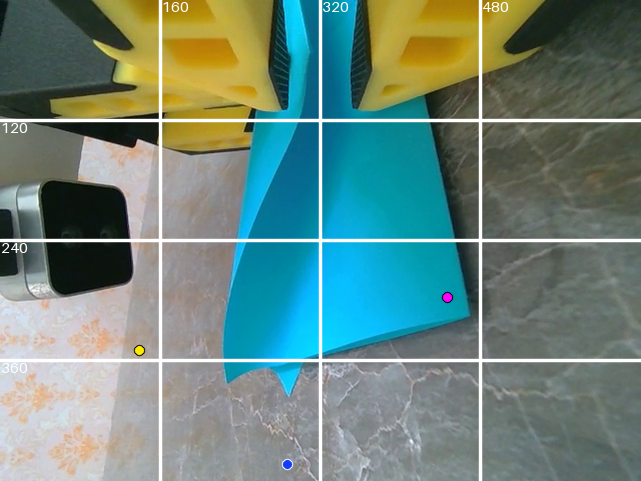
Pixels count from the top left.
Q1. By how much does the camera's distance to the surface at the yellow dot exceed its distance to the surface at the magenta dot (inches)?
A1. 12.1 inches.

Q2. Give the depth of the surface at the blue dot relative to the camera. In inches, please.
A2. 4.5 inches.

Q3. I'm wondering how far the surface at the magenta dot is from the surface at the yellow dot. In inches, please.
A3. 15.0 inches.

